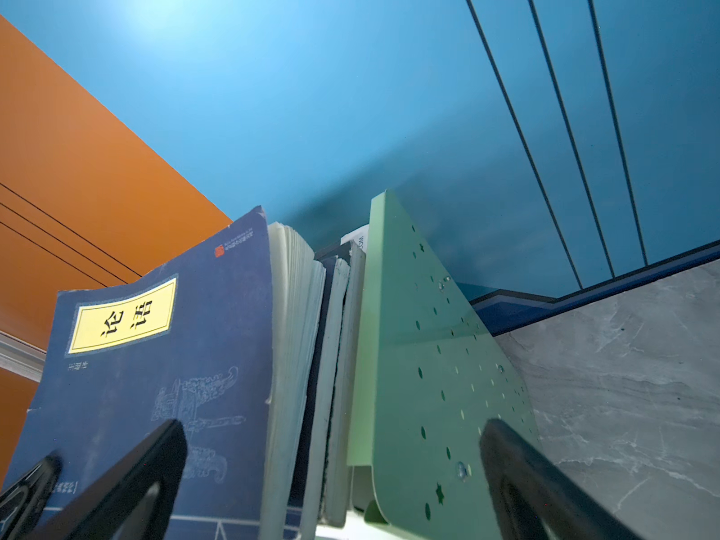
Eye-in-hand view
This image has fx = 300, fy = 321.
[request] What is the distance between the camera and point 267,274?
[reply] 14.2 cm.
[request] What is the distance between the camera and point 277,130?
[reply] 30.9 cm.
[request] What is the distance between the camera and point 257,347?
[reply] 13.1 cm.
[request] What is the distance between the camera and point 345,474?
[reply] 13.0 cm.
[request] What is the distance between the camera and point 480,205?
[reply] 37.1 cm.
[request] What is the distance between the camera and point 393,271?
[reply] 19.5 cm.
